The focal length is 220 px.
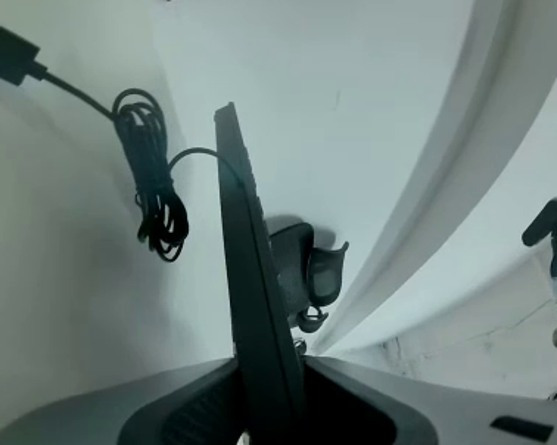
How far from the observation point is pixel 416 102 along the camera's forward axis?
47.4cm

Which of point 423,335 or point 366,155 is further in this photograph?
point 423,335

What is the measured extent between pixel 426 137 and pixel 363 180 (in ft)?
0.735

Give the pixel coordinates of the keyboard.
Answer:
(249, 261)

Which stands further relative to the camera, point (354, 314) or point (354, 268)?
point (354, 314)

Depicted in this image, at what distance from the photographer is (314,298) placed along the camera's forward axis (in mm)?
1007

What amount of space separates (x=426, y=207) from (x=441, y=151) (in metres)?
0.281

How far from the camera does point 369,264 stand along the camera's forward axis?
115.4 centimetres

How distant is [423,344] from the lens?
2461 millimetres

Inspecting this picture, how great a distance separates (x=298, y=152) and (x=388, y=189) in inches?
13.93

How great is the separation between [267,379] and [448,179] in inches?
34.94

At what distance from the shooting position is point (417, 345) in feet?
8.447

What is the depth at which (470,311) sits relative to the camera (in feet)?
6.039

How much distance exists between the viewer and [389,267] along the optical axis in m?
1.177

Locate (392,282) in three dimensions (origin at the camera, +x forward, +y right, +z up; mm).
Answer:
(1154, 652, -329)

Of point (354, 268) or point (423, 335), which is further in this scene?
point (423, 335)

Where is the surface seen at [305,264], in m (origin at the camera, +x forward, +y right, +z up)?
(0.897, 0.112, -0.172)

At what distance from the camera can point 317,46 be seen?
37.7 cm
